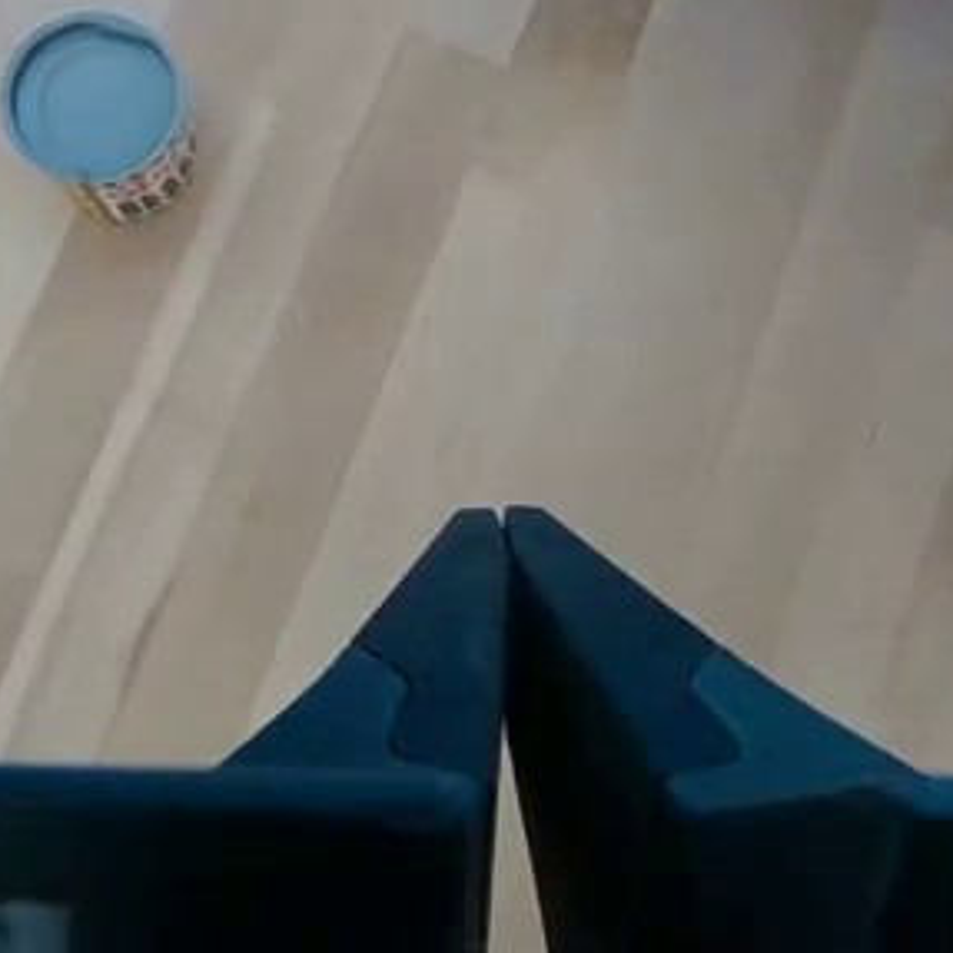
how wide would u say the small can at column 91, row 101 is 6.2 cm
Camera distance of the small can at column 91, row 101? 39.0 cm
